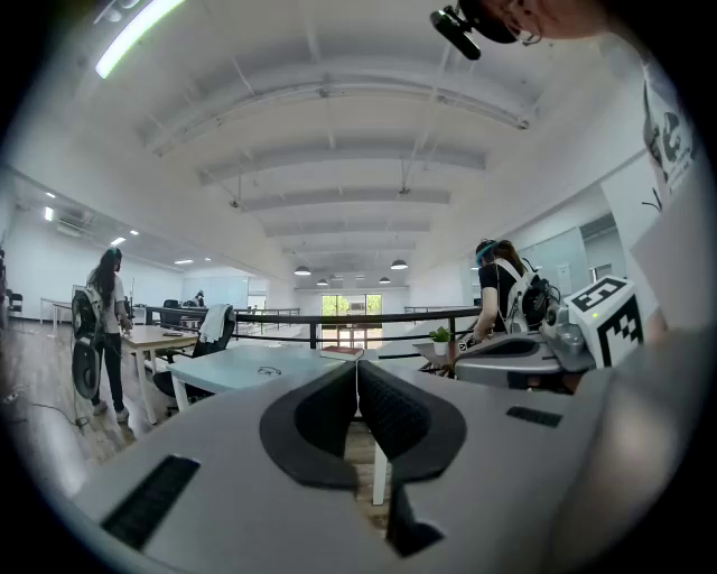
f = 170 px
In camera coordinates, the table at pixel x=241, y=367 has a depth of 2.7 feet.
The estimated distance from the table at pixel x=241, y=367 to the spot at x=335, y=222 is 17.4 feet.
As the crow flies, the spot at x=459, y=227 to the spot at x=449, y=160 is 6.0 feet.
The estimated distance from the spot at x=362, y=237 to the spot at x=481, y=371 is 20.4 feet.
Along the camera's viewing axis, the spot at x=362, y=237 is 20.1 feet out.
How much farther the spot at x=449, y=160 is than the spot at x=481, y=371 from the camera: 8.2 feet.
The depth of the spot at x=397, y=191 is 13.4 feet.
